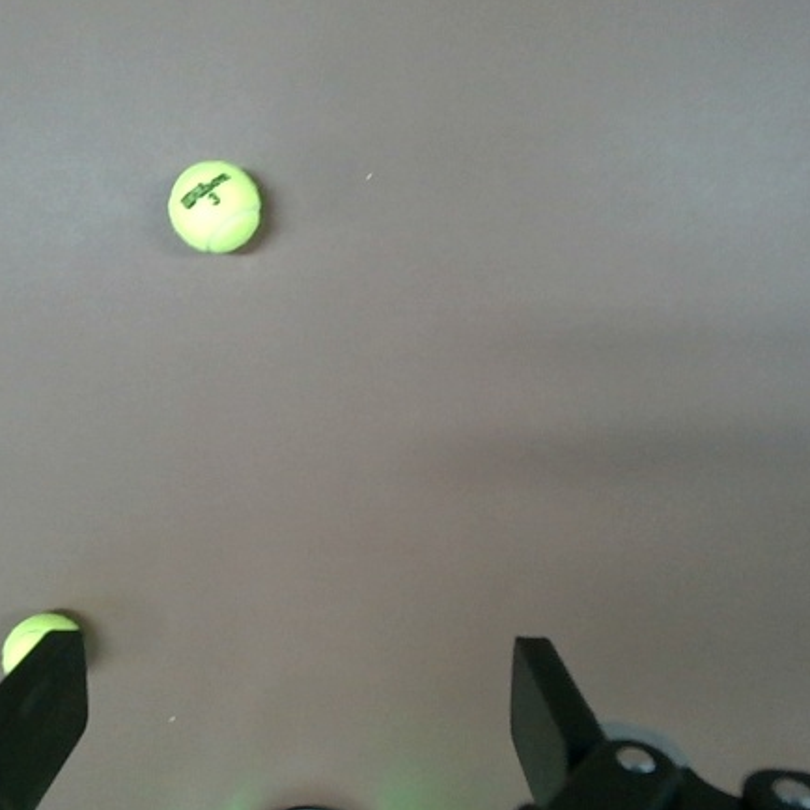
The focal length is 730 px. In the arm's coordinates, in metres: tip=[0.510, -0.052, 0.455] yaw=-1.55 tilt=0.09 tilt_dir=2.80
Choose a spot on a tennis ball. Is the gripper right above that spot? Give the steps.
Tennis ball: pixel (213, 198)
Spot straight below the gripper: (351, 381)
Error right in the image ≈ -0.097 m
Error up in the image ≈ 0.146 m
Image right, in the arm's axes = (cos(yaw), sin(yaw)) = (cos(-1.55), sin(-1.55)) = (0.021, -1.000)
Image up, in the arm's axes = (-sin(yaw), cos(yaw)) = (1.000, 0.021)
Move = error right · image right + error up · image up = -0.097 · (0.021, -1.000) + 0.146 · (1.000, 0.021) = (0.144, 0.100) m
Target = tip + move = (0.510, -0.052) + (0.144, 0.100) = (0.654, 0.048) m
Length of the move = √(0.144² + 0.100²) = 0.175 m
Lined up (within 0.02 m)? 0.175 ≥ 0.02, so no
